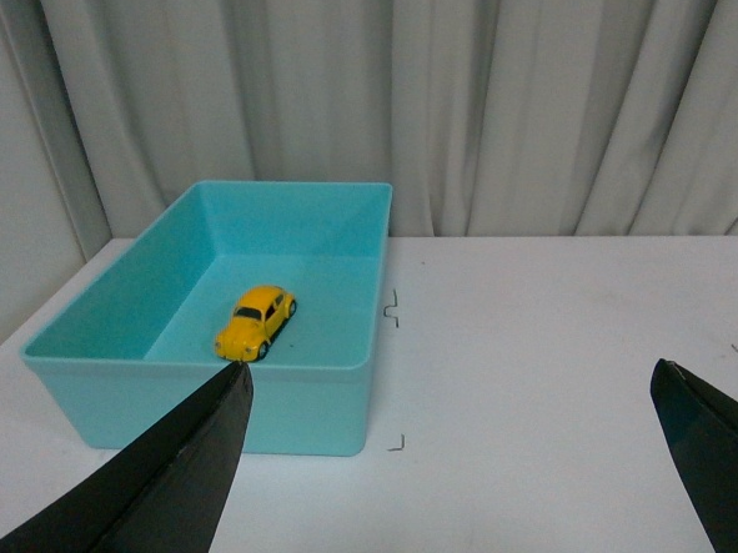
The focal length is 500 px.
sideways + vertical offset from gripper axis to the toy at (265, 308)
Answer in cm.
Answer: Left: 13.3 centimetres, down: 20.1 centimetres
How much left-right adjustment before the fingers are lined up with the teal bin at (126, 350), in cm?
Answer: Left: 25.5 centimetres
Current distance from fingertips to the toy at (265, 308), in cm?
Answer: 38.6 centimetres
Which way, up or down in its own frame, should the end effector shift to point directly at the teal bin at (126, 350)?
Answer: Down
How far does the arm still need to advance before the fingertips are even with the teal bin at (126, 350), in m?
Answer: 0.270 metres
